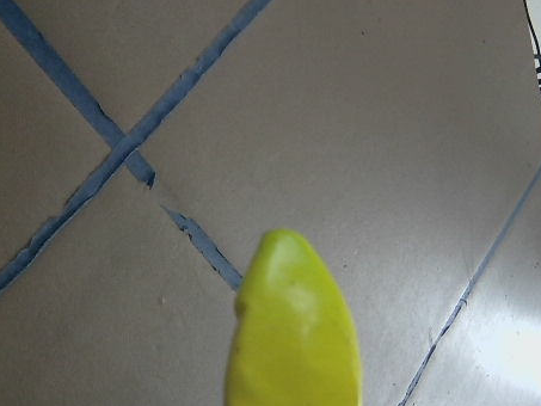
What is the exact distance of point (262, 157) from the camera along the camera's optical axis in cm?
34.4

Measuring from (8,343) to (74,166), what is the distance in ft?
0.29

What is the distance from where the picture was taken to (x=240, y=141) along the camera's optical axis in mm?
329

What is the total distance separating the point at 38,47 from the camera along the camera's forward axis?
0.782ft

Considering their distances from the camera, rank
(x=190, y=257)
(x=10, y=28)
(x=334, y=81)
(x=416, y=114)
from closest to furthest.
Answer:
1. (x=10, y=28)
2. (x=190, y=257)
3. (x=334, y=81)
4. (x=416, y=114)

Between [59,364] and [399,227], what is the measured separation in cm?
29.7

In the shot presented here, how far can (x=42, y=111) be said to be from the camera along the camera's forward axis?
244mm

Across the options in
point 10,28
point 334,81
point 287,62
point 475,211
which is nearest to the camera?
point 10,28

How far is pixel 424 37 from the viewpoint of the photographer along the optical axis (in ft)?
1.45

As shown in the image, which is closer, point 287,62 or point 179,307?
point 179,307

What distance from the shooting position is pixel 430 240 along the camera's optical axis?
51.1 cm

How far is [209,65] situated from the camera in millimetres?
303

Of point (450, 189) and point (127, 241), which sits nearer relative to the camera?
point (127, 241)

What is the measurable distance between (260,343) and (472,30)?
0.43m

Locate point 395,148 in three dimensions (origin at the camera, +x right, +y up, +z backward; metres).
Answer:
(0.098, 0.043, -0.443)

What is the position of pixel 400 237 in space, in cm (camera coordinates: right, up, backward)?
(11.0, -2.9, -47.4)

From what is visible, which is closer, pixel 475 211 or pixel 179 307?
pixel 179 307

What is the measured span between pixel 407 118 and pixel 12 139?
30.6cm

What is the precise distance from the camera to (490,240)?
599mm

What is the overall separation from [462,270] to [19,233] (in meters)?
0.45

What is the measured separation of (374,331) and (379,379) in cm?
5.2

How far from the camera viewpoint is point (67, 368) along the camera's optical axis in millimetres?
275

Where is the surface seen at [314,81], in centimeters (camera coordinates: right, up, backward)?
(2.8, 7.8, -36.4)
